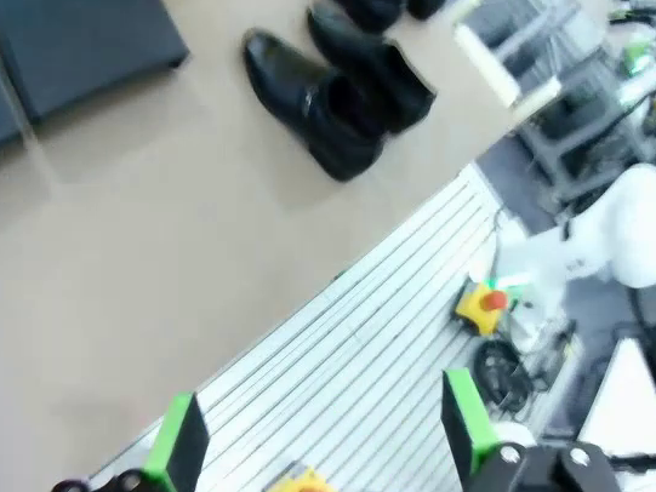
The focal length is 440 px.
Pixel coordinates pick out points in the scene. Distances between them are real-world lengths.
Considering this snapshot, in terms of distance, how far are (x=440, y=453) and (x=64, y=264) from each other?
69.5cm

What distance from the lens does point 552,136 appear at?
94.50 inches

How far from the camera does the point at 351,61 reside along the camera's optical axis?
0.66 meters

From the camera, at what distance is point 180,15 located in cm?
58.4

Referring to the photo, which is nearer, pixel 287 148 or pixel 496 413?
pixel 287 148

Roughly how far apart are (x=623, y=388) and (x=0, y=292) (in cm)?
126.7

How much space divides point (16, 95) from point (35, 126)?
5.1 cm

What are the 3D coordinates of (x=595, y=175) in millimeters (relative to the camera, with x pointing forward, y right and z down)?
(2271, 1594, -438)

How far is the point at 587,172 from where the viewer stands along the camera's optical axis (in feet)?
7.85

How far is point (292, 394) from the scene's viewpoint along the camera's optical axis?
0.65 m

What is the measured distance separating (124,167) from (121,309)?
17.1 cm

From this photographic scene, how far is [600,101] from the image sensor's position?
84.75 inches

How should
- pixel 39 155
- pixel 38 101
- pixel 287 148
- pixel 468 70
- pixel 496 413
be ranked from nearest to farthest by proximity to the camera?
pixel 38 101, pixel 39 155, pixel 287 148, pixel 496 413, pixel 468 70

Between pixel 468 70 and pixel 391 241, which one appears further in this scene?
pixel 468 70

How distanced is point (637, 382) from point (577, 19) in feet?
11.08

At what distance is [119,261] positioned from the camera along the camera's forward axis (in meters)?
0.46

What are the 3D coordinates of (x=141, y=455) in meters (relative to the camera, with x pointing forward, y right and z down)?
(0.520, -0.256, 0.285)

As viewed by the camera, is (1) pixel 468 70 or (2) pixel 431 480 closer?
(2) pixel 431 480

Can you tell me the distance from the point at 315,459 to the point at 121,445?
33.0 centimetres

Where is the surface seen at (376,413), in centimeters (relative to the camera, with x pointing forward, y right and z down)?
(70.2, 8.3, 28.2)

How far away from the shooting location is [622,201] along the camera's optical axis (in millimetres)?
647

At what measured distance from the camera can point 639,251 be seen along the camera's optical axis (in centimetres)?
59.2

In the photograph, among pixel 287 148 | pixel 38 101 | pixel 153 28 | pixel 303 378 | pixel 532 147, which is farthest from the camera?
pixel 532 147
